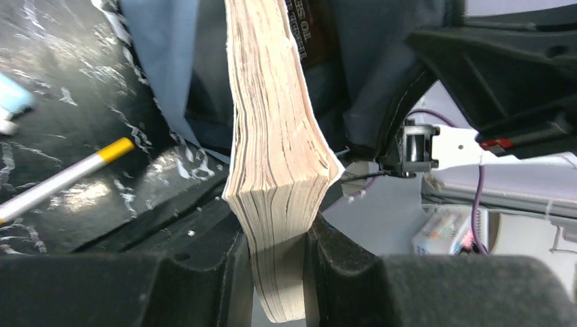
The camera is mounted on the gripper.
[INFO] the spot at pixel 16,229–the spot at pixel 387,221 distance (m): 0.614
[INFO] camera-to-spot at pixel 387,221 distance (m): 0.651
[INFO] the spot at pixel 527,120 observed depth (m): 0.167
